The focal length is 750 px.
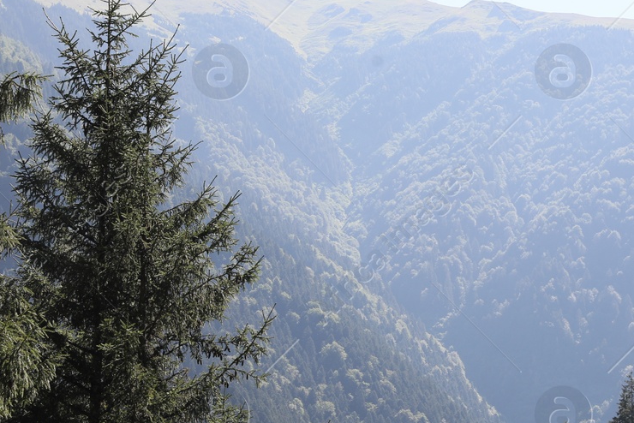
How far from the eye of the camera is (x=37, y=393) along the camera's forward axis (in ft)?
24.1

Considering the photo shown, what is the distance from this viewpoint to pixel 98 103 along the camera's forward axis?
9.10 metres

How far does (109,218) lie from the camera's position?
8.71 meters

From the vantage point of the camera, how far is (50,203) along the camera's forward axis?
904 cm

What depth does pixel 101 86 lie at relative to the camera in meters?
9.31

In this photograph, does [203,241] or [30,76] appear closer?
[30,76]

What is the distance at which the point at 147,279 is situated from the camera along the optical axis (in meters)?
8.63

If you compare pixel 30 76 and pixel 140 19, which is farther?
pixel 140 19

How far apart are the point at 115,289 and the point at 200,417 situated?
175 centimetres

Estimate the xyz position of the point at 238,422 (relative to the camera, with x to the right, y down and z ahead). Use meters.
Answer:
(-0.84, 2.32, 8.21)

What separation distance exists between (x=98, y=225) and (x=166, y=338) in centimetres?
153

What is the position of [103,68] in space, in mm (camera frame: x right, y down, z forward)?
(-2515, -1699, 9329)

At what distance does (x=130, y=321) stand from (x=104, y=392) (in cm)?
82

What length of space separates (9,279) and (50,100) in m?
2.66

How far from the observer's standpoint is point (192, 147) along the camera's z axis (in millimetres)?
8576

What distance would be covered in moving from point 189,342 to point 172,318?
57cm

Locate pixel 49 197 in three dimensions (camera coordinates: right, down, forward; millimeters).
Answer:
(-3075, -148, 9075)

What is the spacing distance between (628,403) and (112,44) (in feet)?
189

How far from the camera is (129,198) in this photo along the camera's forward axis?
8.59 meters

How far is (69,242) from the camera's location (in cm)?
889

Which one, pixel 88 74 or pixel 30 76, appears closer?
pixel 30 76
